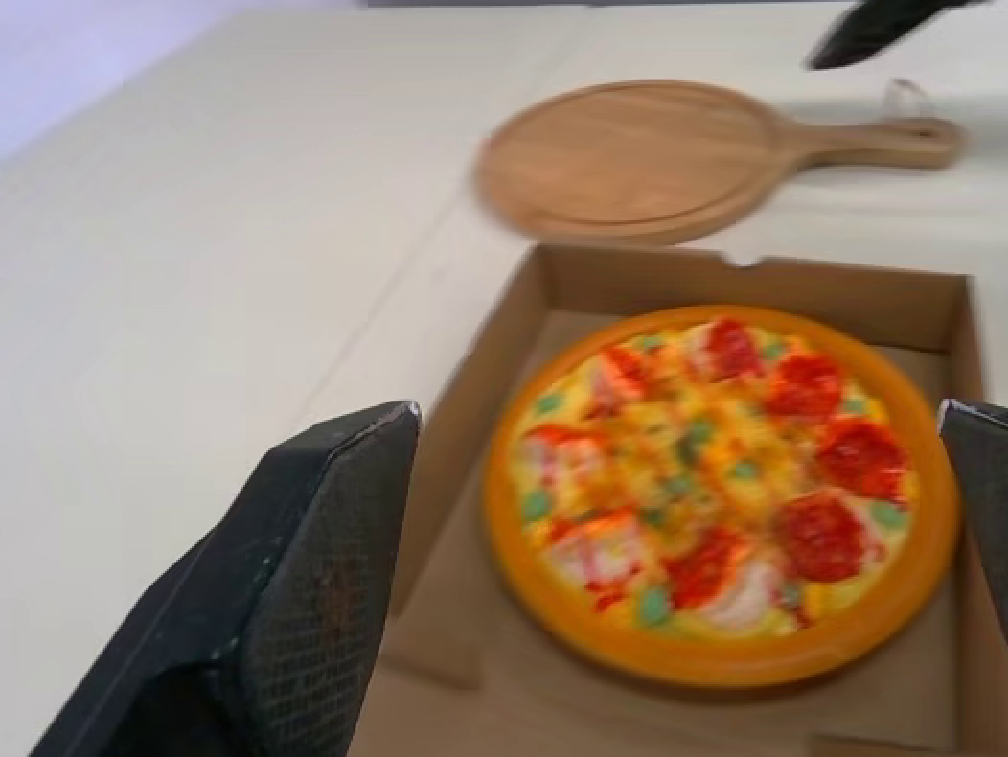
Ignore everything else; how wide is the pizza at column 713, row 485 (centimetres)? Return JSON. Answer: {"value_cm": 14.0}
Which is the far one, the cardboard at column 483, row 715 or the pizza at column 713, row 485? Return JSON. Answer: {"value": "pizza"}
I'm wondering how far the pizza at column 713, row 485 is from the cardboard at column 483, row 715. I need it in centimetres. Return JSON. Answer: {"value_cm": 10.7}
